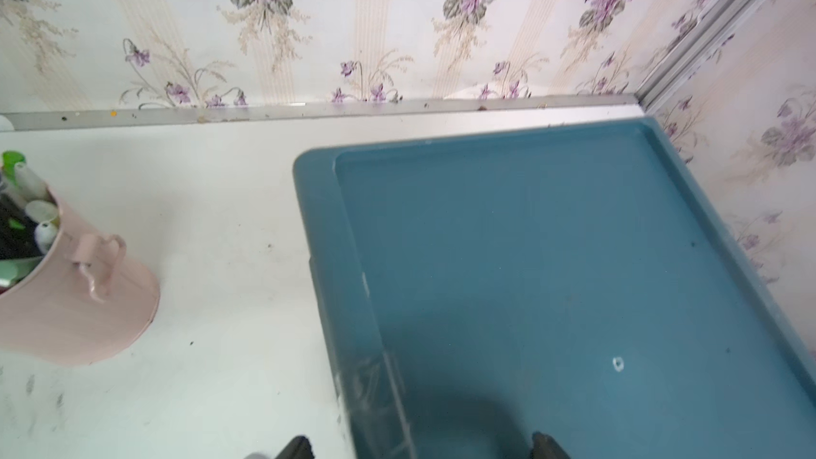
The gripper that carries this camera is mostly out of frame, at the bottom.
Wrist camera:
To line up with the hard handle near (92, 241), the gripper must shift left.
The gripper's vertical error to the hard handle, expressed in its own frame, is 0.010 meters up.
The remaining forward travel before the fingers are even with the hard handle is 0.130 meters.
